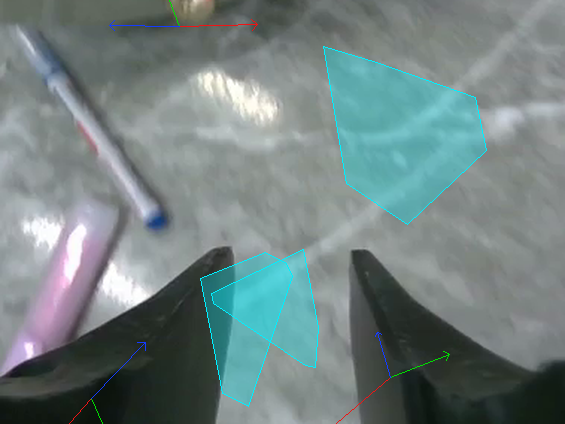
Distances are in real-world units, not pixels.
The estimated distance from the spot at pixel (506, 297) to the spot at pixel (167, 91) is 200 mm.
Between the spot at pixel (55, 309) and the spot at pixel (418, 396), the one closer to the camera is the spot at pixel (418, 396).
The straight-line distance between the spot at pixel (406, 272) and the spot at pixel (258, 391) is 95 mm.
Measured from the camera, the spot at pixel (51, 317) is 294 mm away.
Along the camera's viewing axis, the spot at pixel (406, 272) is 292 mm out.
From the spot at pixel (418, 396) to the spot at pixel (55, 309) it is 266 mm.
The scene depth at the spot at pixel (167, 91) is 303 mm.
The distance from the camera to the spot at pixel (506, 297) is 287 mm.
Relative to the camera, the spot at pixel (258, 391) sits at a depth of 299 mm.
